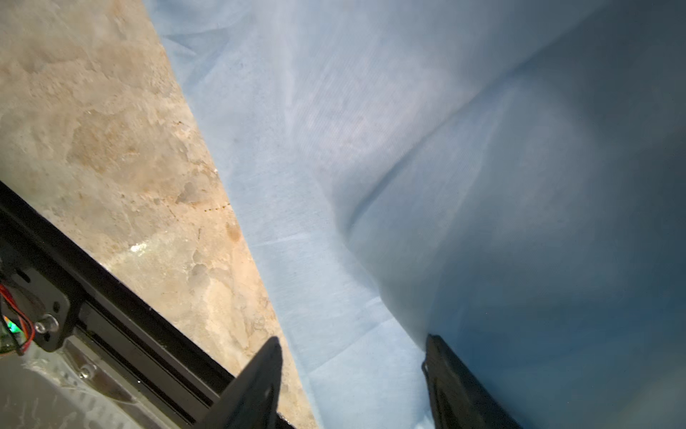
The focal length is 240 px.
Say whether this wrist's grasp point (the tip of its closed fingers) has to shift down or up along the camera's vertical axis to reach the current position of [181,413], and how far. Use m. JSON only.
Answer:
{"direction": "down", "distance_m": 0.107}

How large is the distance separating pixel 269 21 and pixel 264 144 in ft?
0.186

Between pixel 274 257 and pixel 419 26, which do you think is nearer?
pixel 419 26

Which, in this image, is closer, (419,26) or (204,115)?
(419,26)

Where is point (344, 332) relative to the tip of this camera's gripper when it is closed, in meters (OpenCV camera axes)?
(-0.003, 0.017, 0.050)

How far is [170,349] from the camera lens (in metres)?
0.189

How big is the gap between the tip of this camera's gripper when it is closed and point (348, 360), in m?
0.064

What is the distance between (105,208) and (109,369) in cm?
13.5

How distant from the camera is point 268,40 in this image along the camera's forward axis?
122mm

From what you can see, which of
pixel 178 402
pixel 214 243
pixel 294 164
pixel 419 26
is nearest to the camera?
pixel 419 26

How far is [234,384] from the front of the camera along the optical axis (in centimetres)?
6.8

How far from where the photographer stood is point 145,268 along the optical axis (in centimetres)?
17.8

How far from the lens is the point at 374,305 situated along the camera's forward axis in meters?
0.138

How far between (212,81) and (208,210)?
7.3 centimetres

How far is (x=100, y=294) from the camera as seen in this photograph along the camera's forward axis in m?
0.192

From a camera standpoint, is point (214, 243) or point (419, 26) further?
point (214, 243)

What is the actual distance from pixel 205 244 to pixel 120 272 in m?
0.085

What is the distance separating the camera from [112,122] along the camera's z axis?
15.7 centimetres

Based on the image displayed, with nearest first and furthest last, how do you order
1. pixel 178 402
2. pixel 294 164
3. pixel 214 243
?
pixel 294 164 < pixel 214 243 < pixel 178 402

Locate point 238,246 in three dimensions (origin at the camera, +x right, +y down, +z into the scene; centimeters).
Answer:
(-7.4, 2.2, 15.7)

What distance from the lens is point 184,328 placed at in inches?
7.19

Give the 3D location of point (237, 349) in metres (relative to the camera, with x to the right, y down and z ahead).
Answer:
(-0.084, 0.095, 0.176)

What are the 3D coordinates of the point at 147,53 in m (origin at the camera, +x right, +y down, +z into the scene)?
(-0.120, -0.087, 0.141)

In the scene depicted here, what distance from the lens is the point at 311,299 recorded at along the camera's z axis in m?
0.145

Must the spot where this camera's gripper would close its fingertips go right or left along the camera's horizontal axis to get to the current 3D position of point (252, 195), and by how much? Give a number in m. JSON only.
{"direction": "left", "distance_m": 0.059}

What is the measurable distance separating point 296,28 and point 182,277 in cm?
16.8

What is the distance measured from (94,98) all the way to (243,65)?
111 mm
